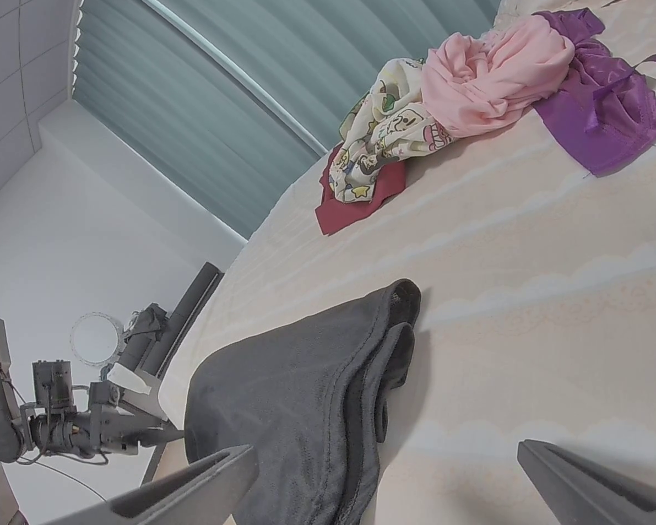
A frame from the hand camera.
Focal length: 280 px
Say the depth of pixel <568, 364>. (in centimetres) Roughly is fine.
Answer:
9 cm
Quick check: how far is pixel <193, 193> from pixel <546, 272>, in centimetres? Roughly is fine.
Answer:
319 cm
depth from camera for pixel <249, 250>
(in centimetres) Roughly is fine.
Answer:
129 cm
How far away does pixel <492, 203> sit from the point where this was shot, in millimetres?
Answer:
199 mm
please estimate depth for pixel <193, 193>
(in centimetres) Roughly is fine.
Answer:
285 cm
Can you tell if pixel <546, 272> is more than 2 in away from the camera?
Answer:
Yes
